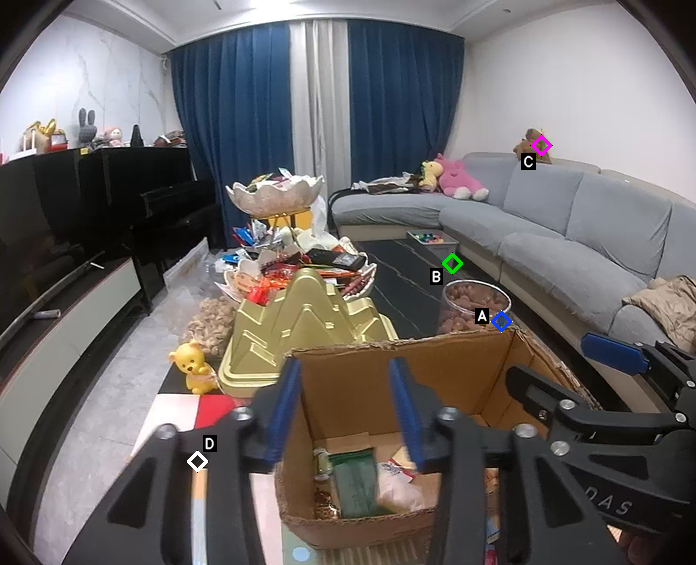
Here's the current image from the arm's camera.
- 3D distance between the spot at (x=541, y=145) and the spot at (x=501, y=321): 84 inches
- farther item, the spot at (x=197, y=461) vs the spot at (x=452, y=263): the spot at (x=452, y=263)
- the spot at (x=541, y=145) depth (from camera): 56 inches
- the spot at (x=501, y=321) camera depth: 11 inches
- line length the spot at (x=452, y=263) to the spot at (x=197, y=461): 75 inches
